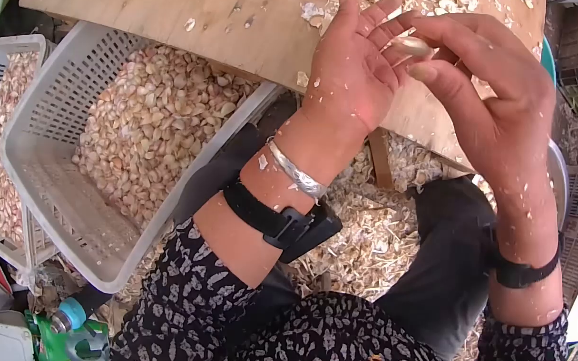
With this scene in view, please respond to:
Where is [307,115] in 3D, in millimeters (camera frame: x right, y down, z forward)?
(13, -49, 218)

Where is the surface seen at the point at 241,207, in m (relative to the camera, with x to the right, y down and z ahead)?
(-0.038, 0.021, 0.231)

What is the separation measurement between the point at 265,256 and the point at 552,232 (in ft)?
0.771

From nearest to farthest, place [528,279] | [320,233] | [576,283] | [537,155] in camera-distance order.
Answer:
[537,155]
[528,279]
[320,233]
[576,283]

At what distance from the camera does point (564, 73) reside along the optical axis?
2.355 ft

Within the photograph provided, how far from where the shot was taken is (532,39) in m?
0.323

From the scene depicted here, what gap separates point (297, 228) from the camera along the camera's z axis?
0.776 ft

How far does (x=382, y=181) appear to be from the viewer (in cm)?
50.9

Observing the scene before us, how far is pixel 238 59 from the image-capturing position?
0.303 metres

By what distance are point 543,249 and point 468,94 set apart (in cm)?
14.2

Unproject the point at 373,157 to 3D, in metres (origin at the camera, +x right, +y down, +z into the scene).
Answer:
(0.149, -0.040, 0.501)

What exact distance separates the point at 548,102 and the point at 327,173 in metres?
0.167

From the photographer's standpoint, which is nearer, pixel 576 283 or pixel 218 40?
pixel 218 40

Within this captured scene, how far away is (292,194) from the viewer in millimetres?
226

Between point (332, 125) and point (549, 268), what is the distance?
223 millimetres

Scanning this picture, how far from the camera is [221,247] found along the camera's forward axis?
0.742ft

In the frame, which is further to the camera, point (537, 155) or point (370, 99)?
point (370, 99)

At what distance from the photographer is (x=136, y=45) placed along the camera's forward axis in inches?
21.53

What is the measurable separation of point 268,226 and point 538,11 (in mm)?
578

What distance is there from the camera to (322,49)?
213mm

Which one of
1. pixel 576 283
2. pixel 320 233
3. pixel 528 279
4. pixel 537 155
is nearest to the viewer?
pixel 537 155

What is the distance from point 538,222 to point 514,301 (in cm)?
11.1
